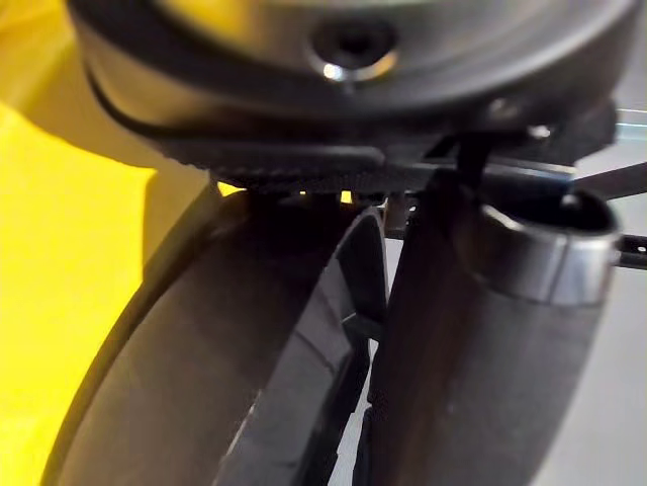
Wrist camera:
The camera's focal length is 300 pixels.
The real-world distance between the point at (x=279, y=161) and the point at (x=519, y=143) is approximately 1.7 inches.
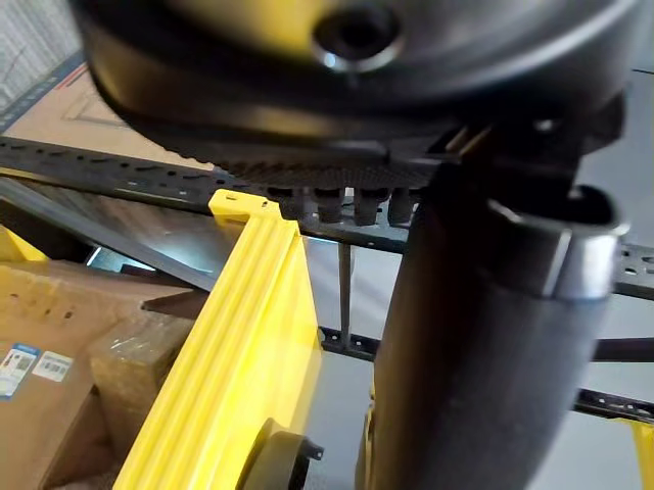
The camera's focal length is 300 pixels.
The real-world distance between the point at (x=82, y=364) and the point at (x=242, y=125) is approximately 18.5 inches.
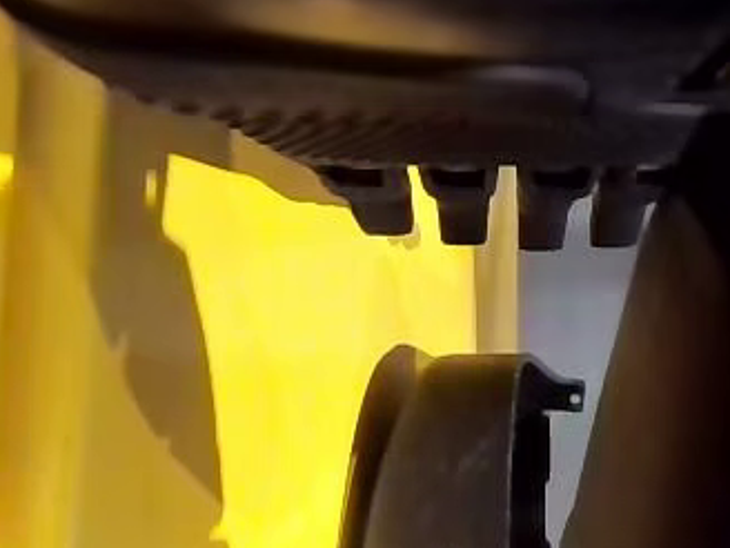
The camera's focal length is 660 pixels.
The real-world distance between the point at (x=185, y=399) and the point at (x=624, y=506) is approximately 2.5 inches.
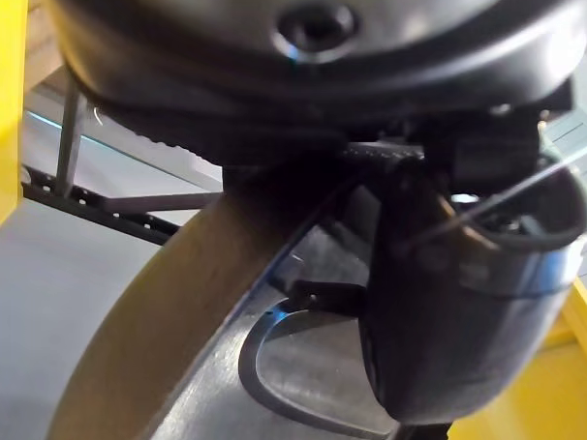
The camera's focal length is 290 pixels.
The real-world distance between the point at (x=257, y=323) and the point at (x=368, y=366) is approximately 1.3 inches.
